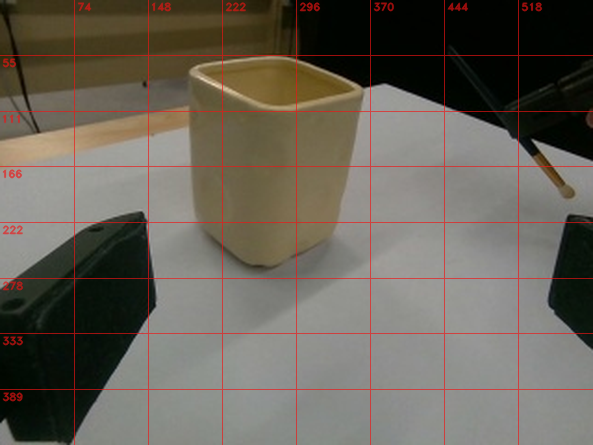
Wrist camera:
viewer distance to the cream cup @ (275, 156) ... 0.212 m.
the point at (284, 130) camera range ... 0.204 m.
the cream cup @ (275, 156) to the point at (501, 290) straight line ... 0.183 m.
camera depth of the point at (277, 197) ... 0.227 m.
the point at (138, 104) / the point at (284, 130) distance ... 2.373 m.
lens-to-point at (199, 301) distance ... 0.240 m.
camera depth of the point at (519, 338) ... 0.239 m.
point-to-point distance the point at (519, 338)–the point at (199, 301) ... 0.195 m.
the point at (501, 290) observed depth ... 0.273 m.
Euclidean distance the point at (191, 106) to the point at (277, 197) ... 0.074 m.
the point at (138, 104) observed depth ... 2.312 m.
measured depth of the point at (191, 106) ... 0.237 m.
